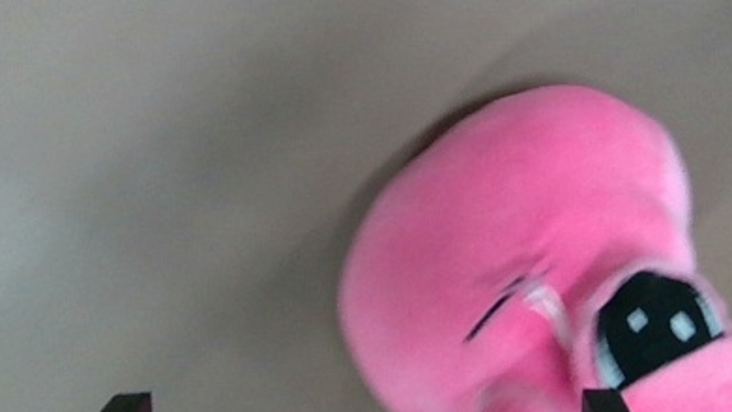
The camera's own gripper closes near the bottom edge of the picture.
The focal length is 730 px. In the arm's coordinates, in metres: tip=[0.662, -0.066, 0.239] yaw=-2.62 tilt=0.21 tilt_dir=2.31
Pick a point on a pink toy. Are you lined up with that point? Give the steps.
Pink toy: at (521, 276)
Spot straight below the gripper: (371, 107)
Gap right in the image ≈ 0.057 m
Gap up in the image ≈ -0.028 m
Image right, in the arm's axes = (cos(yaw), sin(yaw)) = (cos(-2.62), sin(-2.62)) = (-0.867, -0.498)
Image up, in the arm's axes = (-sin(yaw), cos(yaw)) = (0.498, -0.867)
Move = gap right · image right + gap up · image up = 0.057 · (-0.867, -0.498) + (-0.028) · (0.498, -0.867) = (-0.063, -0.004) m
Target = tip + move = (0.662, -0.066) + (-0.063, -0.004) = (0.599, -0.070) m
Length of the move = √((-0.063)² + (-0.004)²) = 0.063 m
Lined up (within 0.02 m)? 0.063 ≥ 0.02, so no
